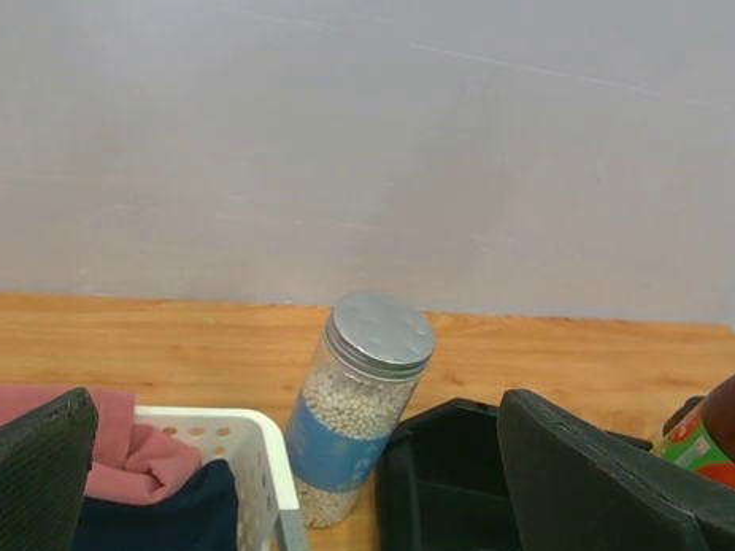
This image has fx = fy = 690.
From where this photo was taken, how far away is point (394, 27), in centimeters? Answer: approx. 47 centimeters
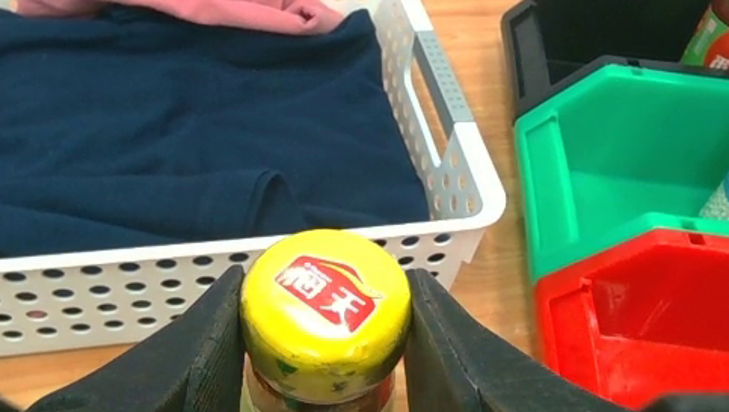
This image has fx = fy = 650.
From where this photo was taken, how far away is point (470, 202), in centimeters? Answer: approx. 30 centimeters
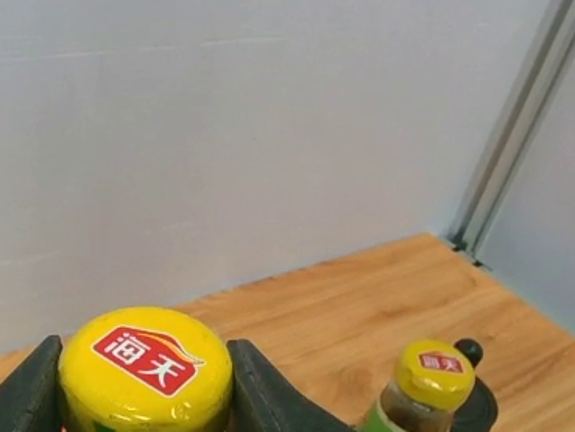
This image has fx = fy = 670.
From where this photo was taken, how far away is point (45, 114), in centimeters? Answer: approx. 41 centimeters
